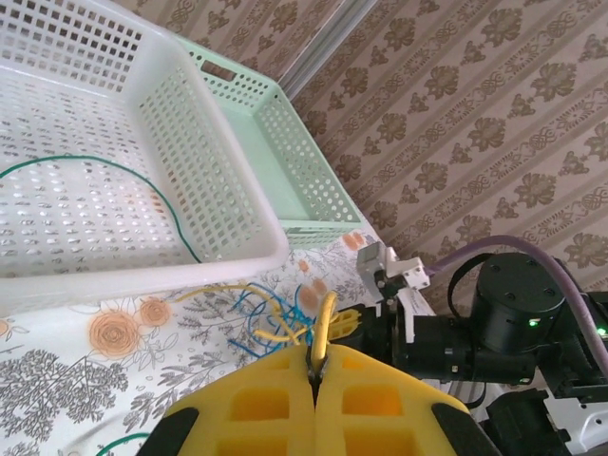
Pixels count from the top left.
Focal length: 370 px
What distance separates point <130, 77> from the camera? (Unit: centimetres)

46.5 cm

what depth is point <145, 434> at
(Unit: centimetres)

27.6 cm

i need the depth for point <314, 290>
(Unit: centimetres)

53.2 cm

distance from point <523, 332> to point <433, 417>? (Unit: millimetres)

253 mm

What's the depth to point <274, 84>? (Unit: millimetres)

685 mm

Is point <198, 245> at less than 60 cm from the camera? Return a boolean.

True

